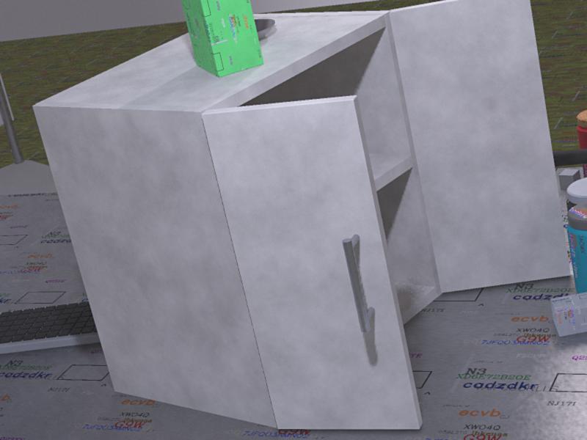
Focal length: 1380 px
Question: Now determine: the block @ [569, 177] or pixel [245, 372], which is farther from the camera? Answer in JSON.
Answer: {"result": "block @ [569, 177]"}

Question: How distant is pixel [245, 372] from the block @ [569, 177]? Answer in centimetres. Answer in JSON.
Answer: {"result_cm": 77}

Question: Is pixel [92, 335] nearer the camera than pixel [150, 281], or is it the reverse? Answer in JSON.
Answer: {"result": "pixel [150, 281]"}

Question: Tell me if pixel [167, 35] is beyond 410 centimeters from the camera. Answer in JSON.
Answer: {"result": true}

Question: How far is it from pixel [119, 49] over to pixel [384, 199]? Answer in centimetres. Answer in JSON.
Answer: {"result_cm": 542}

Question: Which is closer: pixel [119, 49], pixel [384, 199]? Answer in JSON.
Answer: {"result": "pixel [384, 199]"}

